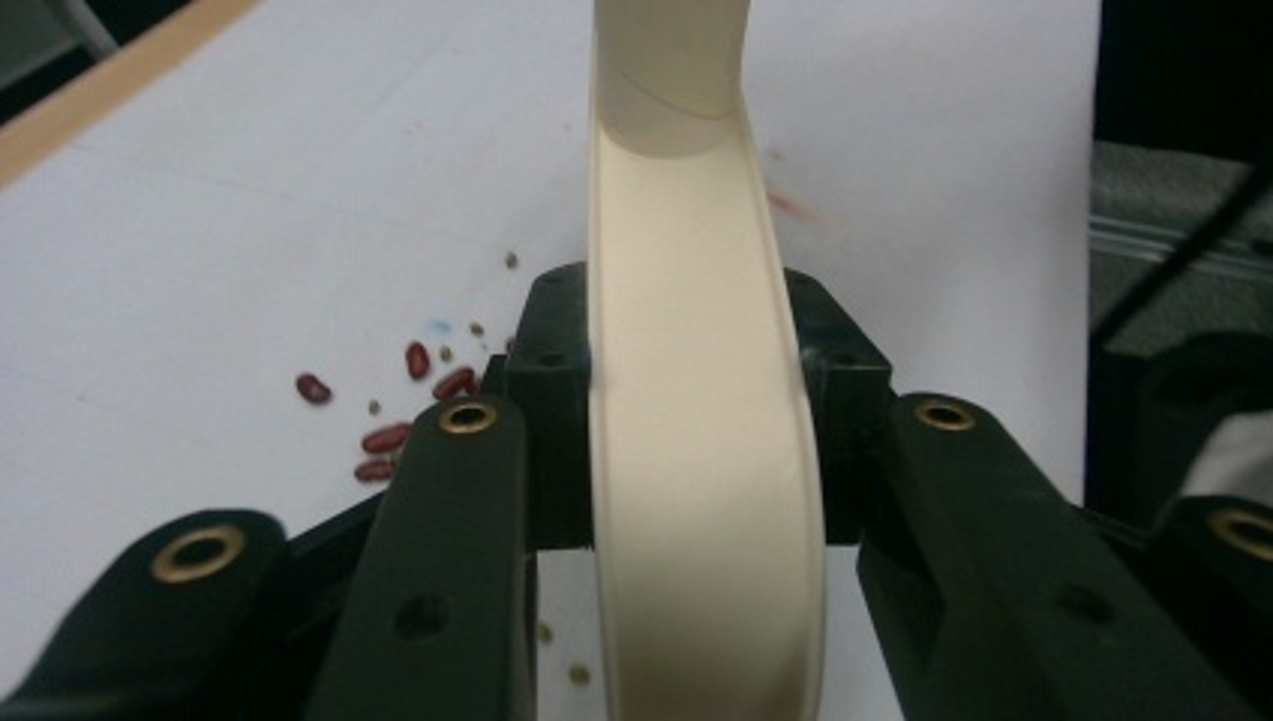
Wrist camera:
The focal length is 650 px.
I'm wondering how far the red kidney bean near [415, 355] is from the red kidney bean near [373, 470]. Approx. 4.8cm.
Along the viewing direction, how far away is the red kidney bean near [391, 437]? Approx. 22.5cm.
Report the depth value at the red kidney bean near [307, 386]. Approx. 24.0cm.
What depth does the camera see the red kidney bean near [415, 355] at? Approx. 24.5cm.
